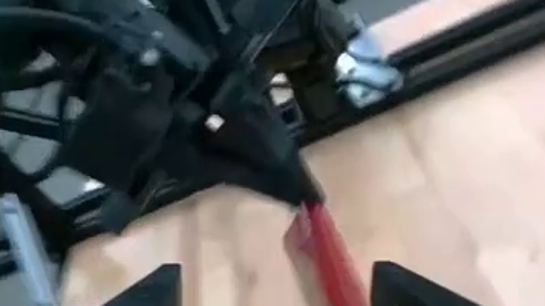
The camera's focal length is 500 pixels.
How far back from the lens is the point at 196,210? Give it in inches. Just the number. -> 21.7
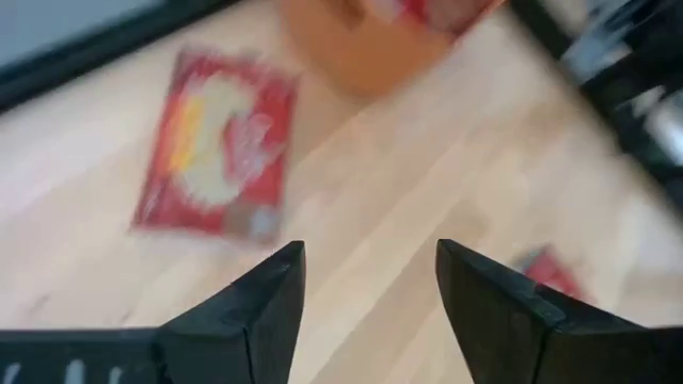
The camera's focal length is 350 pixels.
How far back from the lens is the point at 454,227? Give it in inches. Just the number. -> 14.2
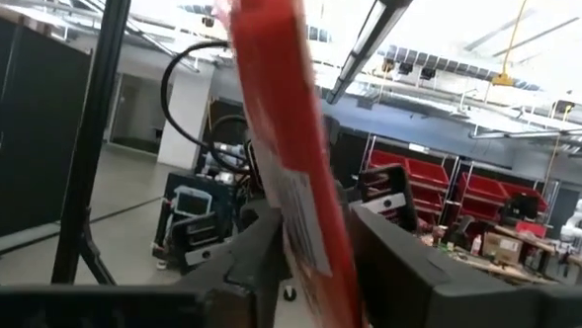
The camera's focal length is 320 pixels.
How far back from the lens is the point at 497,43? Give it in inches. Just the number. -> 142.1
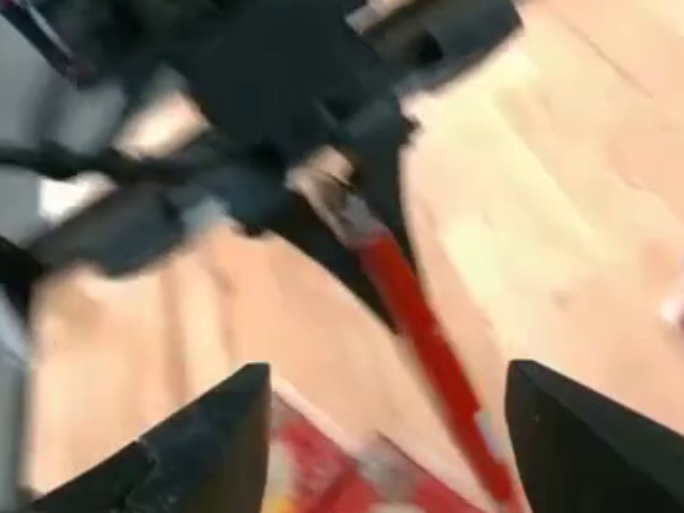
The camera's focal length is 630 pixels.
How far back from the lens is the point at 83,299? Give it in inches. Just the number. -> 25.1
